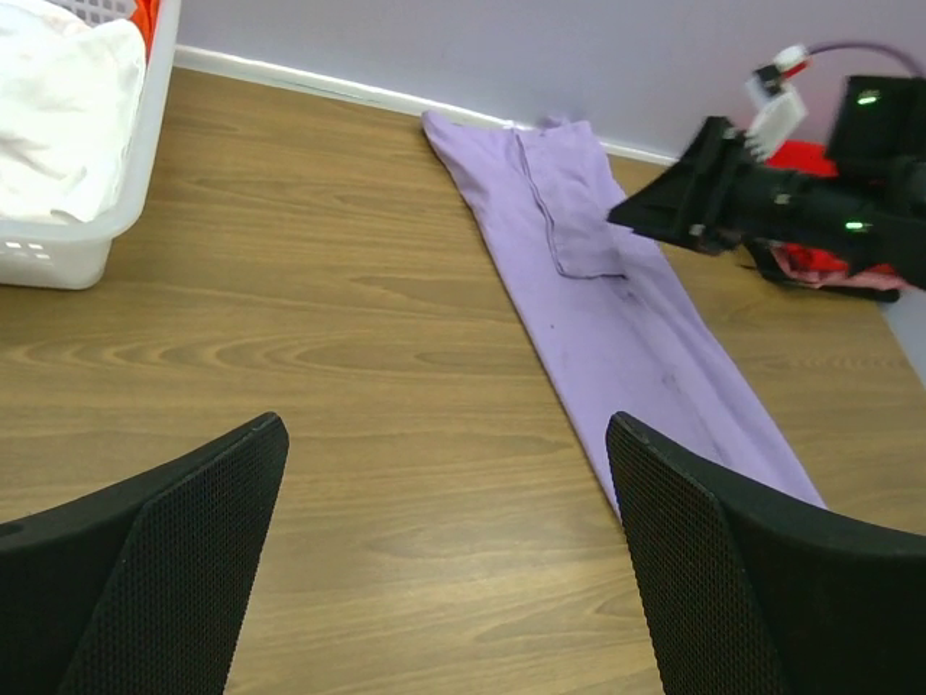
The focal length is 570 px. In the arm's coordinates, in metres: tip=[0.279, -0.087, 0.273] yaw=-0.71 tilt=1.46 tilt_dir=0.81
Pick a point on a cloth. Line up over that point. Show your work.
Cloth: at (622, 339)
Spot straight below the gripper: (310, 596)
Gap right in the picture ≈ 0.269 m
Gap up in the picture ≈ 0.253 m
Picture right, in the arm's axes = (cos(yaw), sin(yaw)) = (cos(-0.71), sin(-0.71)) = (0.758, -0.652)
Picture up, in the arm's axes = (-sin(yaw), cos(yaw)) = (0.652, 0.758)
Move = gap right · picture right + gap up · picture up = 0.269 · (0.758, -0.652) + 0.253 · (0.652, 0.758) = (0.369, 0.016) m
Goal = tip + move = (0.279, -0.087) + (0.369, 0.016) = (0.648, -0.071) m
Length of the move = √(0.369² + 0.016²) = 0.369 m
Lined up to begin with (within 0.02 m)? 0.369 ≥ 0.02, so no
